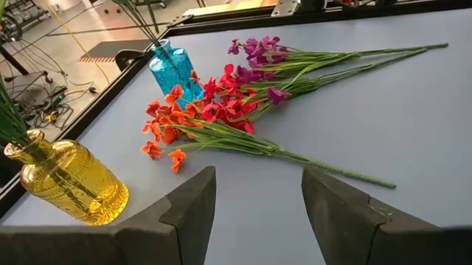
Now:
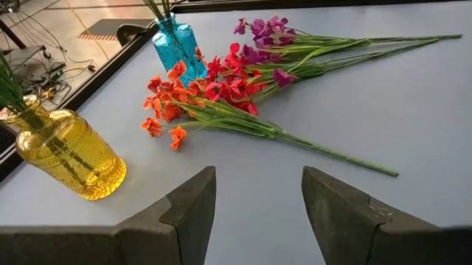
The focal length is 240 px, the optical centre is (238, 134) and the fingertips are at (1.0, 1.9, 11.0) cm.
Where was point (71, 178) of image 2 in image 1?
[75, 207]
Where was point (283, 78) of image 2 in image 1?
[277, 96]
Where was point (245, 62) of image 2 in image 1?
[239, 82]
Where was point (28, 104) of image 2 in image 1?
[32, 138]
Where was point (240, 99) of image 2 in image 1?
[236, 118]
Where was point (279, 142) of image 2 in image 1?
[277, 160]
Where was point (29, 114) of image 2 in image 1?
[33, 148]
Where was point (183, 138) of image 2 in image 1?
[183, 160]
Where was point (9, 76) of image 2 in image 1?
[13, 113]
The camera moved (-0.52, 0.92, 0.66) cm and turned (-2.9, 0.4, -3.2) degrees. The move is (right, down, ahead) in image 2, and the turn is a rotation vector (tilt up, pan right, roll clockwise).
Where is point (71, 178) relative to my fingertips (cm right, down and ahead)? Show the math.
Same point in image 1: (75, 207)
Lens distortion: small
Without the rotation = (75, 207) rotated by (2.9, -0.4, 3.2) degrees = (71, 185)
Shift in y = 185 - 178 = 7 px, too small to triangulate
Estimated depth ≈ 25.2 cm
Right of the camera ≈ -17.7 cm
Down from the camera ≈ 4.7 cm
From the fingertips = (right, down, depth) - fingertips = (-17.7, 4.7, 25.2) - (1.0, 1.9, 11.0) = (-18.7, 2.8, 14.2) cm
Between the fingers? no
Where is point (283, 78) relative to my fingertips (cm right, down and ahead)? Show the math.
Same point in image 1: (277, 96)
Lens distortion: small
Without the rotation = (277, 96) rotated by (2.9, -0.4, 3.2) degrees = (278, 86)
Shift in y = 86 - 78 = 8 px, too small to triangulate
Estimated depth ≈ 31.0 cm
Right of the camera = (x - centre x) · depth / focal length = (283 - 238) · 31.0 / 240 = 5.8 cm
Down from the camera = (y - centre y) · depth / focal length = (78 - 134) · 31.0 / 240 = -7.2 cm
From the fingertips = (right, down, depth) - fingertips = (5.8, -7.2, 31.0) - (1.0, 1.9, 11.0) = (4.8, -9.1, 20.0) cm
Between the fingers? no
